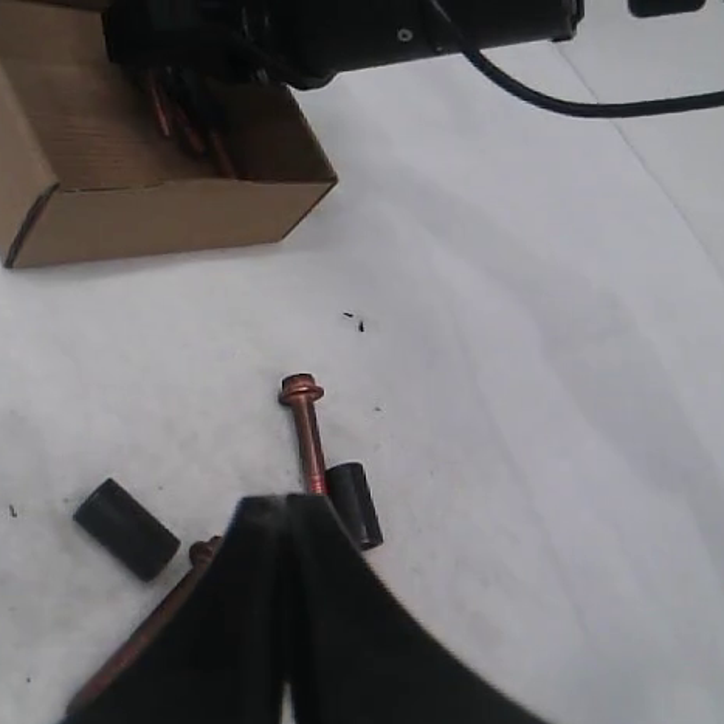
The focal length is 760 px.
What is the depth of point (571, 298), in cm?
53.3
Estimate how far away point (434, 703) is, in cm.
6.6
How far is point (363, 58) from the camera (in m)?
0.299
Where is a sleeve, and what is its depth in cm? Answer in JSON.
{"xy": [355, 506], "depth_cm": 31.4}
